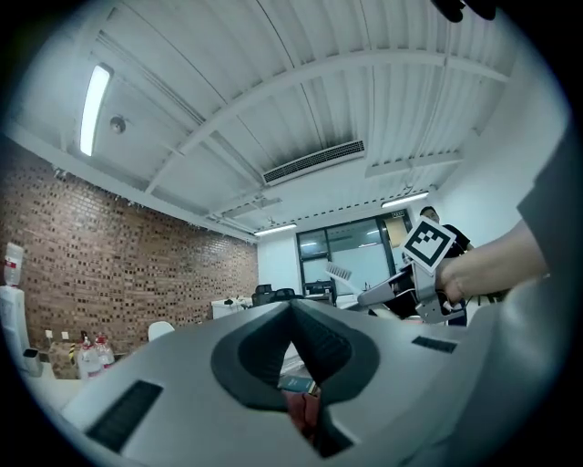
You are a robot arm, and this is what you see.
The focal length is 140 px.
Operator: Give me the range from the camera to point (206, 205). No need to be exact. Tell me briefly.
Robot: From where the picture was taken, point (206, 205) is about 375 cm away.
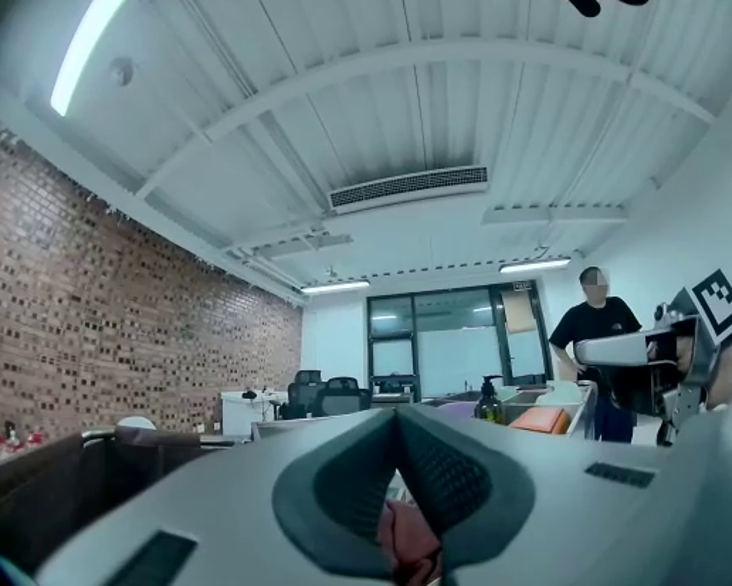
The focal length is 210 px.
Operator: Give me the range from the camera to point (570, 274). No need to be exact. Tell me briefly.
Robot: From where the picture was taken, point (570, 274) is about 382 cm away.
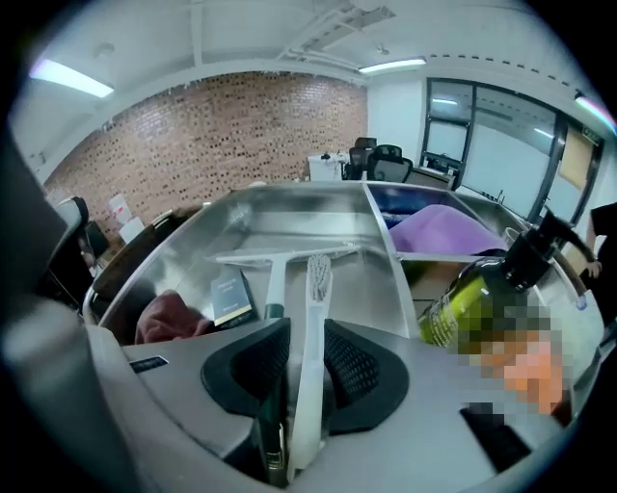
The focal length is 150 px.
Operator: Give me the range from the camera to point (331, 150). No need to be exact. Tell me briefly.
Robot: From where the picture was taken, point (331, 150) is about 376 cm away.
